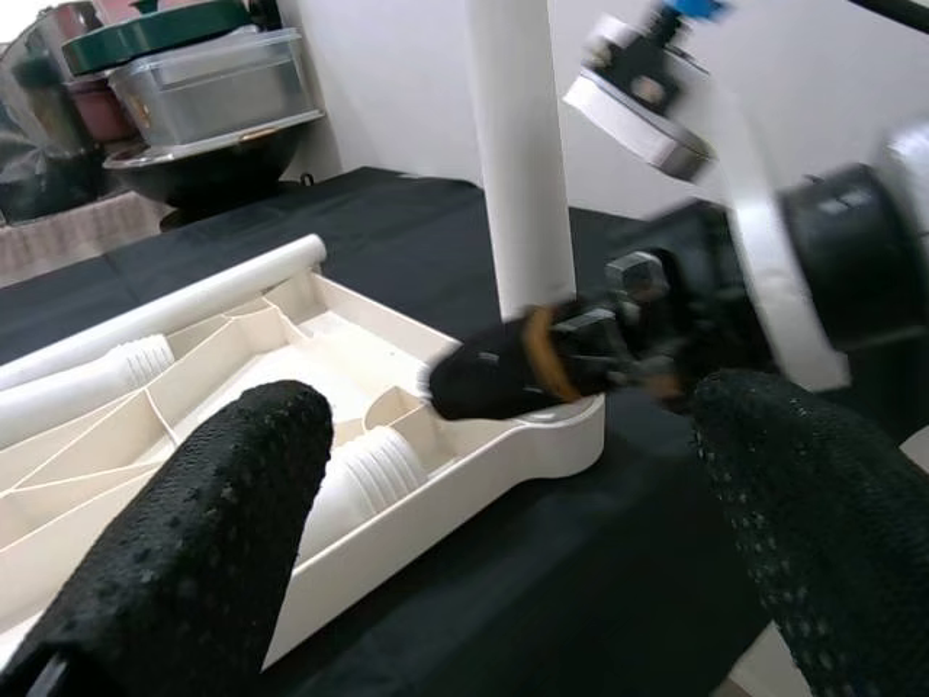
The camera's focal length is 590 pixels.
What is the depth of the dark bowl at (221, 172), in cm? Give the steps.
Real size ≈ 24.7 cm
Edge pixels: (126, 185), (289, 163)
Size in pixels = sqrt((289 - 126)^2 + (185 - 163)^2) = 164 px
Distance = focal length * real size / size in pixels = 590 * 24.7 / 164 = 88.9 cm
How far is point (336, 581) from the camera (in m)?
0.22
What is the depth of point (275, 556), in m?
0.08
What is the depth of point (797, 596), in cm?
7.4
